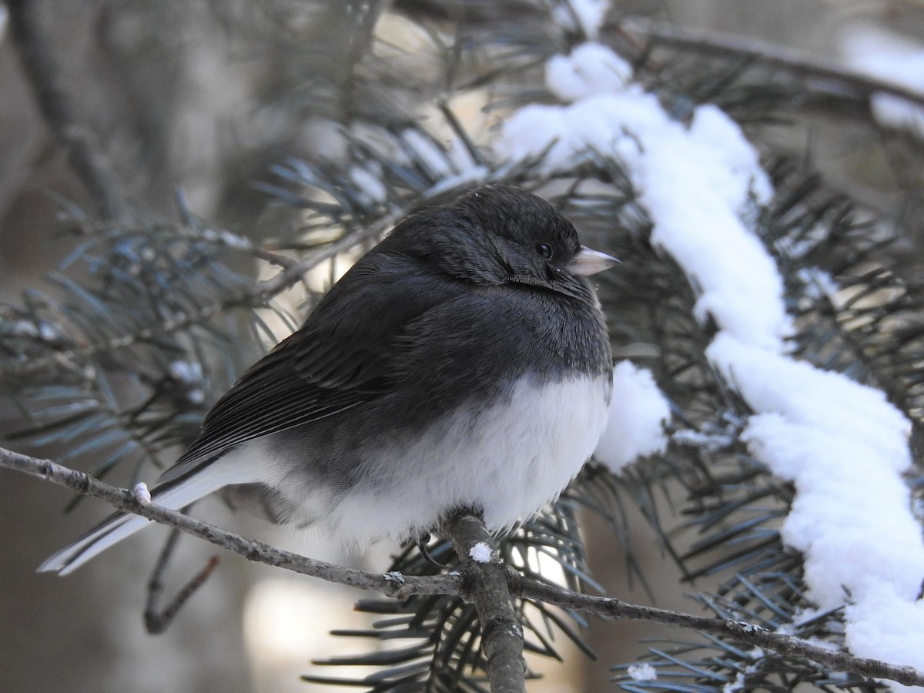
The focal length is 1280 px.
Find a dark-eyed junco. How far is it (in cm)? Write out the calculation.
Position in the image: (413, 384)
Endpoints: (43, 569), (611, 264)
Apparent span = √((611 − 43)² + (569 − 264)²) = 645 px
True span ≈ 13.8 cm
Depth = focal length × true span ÷ apparent span = 1280 × 13.8 ÷ 645 = 27.4 cm
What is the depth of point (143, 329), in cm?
29.2
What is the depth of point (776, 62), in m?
0.351
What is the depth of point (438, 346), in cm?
26.7
